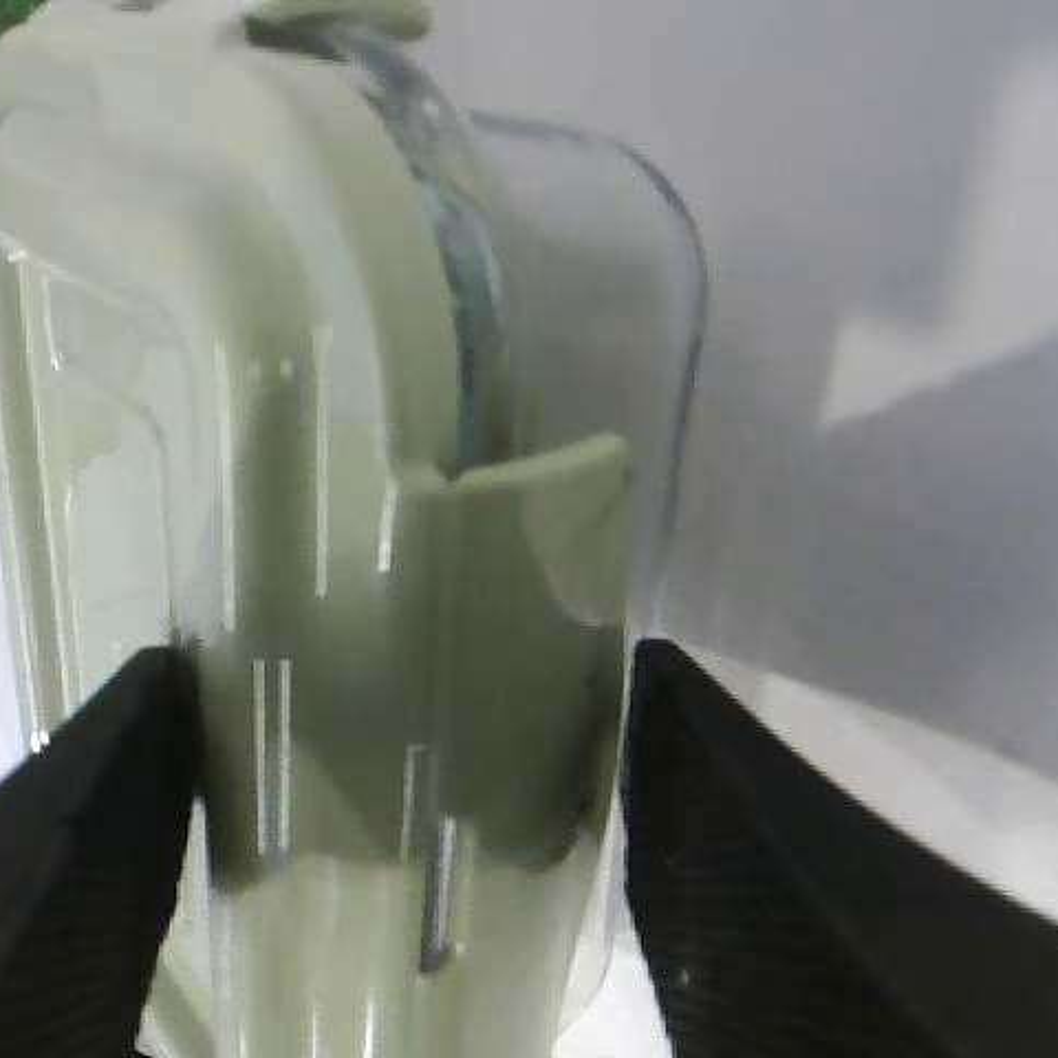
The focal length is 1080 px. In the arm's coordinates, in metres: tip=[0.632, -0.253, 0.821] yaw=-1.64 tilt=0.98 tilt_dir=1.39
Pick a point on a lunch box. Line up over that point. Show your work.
Lunch box: pixel (318, 441)
Where the gripper would land: (397, 716)
Error right in the picture ~ 0.010 m, after correcting for the viewing angle (in raw pixels, the point is left of the landing spot)
Error up in the picture ~ 0.038 m
Picture right, in the arm's axes = (cos(yaw), sin(yaw)) = (cos(-1.64), sin(-1.64)) = (-0.069, -0.998)
Picture up, in the arm's axes = (-sin(yaw), cos(yaw)) = (0.998, -0.069)
Move = error right * picture right + error up * picture up = 0.010 * (-0.069, -0.998) + 0.038 * (0.998, -0.069) = (0.037, -0.013) m
New position = tip + move = (0.632, -0.253) + (0.037, -0.013) = (0.669, -0.266) m
Length of the move = sqrt(0.037**2 + (-0.013)**2) = 0.039 m
Lined up to begin with (within 0.02 m)? 0.039 >= 0.02, so no
